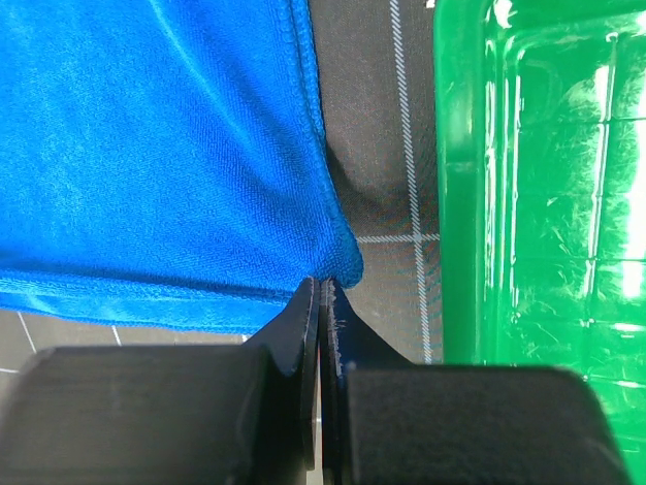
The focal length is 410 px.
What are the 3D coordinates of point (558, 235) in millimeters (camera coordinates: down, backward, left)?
(-3, -151, -89)

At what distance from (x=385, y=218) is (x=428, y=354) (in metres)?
0.069

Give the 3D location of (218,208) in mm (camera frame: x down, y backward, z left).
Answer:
(-16, -187, 48)

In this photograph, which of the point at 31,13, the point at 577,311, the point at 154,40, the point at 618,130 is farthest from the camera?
the point at 31,13

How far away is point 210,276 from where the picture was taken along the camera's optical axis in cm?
19.4

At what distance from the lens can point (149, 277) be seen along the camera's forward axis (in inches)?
8.36

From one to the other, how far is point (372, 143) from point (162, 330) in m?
0.180

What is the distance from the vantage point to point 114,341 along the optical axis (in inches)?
11.12

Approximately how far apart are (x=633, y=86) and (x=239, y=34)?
14.5 centimetres

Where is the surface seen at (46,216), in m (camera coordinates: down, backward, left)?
(-0.016, -0.248, 0.169)

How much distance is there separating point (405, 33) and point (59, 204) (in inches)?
8.49

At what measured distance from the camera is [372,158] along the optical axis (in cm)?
17.2

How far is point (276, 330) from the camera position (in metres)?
0.094

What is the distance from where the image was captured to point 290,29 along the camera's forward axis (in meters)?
0.161

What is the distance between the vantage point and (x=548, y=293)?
15.9 centimetres

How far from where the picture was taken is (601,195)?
14.2 centimetres

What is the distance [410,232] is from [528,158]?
0.055 meters

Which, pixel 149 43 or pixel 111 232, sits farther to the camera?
pixel 111 232

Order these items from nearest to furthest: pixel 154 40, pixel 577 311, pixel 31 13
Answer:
pixel 577 311 < pixel 154 40 < pixel 31 13

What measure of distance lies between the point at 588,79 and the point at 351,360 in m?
0.127

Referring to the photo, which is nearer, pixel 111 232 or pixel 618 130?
pixel 618 130

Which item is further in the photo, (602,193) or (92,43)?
(92,43)

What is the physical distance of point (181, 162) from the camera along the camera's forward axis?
0.636ft
